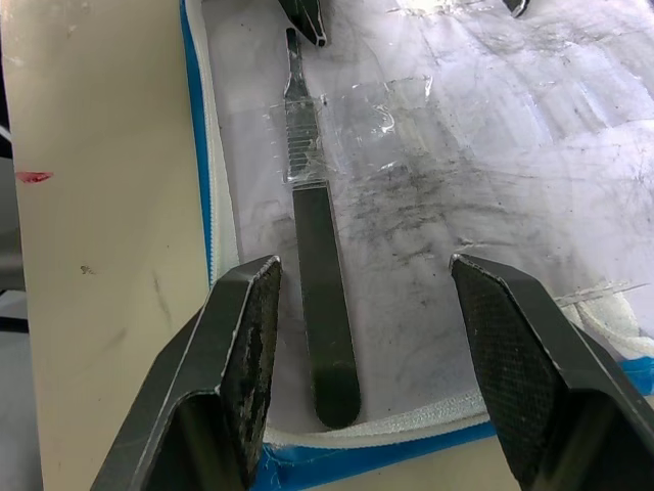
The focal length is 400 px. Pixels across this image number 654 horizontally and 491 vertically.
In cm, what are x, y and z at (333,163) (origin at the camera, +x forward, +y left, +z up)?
(12.2, -0.2, 2.4)

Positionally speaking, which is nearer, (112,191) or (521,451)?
(521,451)

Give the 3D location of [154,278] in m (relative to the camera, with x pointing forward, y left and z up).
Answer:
(0.110, 0.048, -0.010)

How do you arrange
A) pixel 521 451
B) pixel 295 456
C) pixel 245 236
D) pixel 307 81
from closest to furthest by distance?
pixel 521 451, pixel 295 456, pixel 245 236, pixel 307 81

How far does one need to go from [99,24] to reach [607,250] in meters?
0.191

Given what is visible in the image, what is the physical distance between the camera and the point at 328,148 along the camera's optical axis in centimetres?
12.4

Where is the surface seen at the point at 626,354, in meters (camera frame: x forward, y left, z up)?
(0.100, -0.077, -0.029)

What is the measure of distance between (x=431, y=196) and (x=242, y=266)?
59 millimetres

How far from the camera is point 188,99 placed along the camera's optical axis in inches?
5.28

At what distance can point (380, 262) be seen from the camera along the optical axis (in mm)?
110

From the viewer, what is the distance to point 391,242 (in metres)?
0.112

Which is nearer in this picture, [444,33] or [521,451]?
[521,451]

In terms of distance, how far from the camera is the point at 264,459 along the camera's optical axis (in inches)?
3.39

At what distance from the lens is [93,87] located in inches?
5.42

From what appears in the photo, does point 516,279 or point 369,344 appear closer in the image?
point 516,279

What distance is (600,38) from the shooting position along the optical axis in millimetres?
149

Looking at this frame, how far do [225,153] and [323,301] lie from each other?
0.057 metres

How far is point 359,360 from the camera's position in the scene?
0.099m

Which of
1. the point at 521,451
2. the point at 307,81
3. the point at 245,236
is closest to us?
the point at 521,451

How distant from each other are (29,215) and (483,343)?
0.132m

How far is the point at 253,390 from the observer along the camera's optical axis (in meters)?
0.080

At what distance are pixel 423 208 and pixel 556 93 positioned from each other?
6.9 centimetres

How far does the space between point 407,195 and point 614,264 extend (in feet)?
0.203
